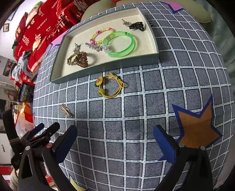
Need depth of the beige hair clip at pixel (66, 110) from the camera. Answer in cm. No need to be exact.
21
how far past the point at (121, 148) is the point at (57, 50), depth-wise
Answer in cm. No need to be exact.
15
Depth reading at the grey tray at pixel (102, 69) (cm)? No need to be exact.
17
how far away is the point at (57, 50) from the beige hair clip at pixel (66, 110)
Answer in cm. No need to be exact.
30
